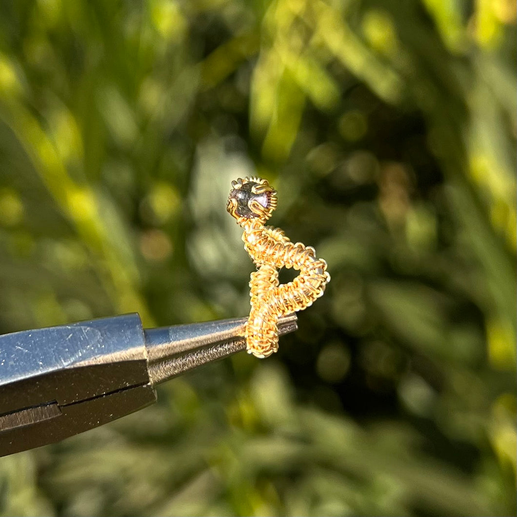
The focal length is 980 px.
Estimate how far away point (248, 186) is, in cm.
12.0
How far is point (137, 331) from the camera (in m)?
0.114
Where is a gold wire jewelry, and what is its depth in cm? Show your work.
Location: (268, 264)
Edges: (254, 177), (277, 347)
Size in the image = sqrt((277 - 254)^2 + (347 - 177)^2) = 172 px
Real size ≈ 2.1 cm
Distance from the camera = focal length * real size / size in the image = 980 * 2.1 / 172 = 12.0 cm
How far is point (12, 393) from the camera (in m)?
0.113
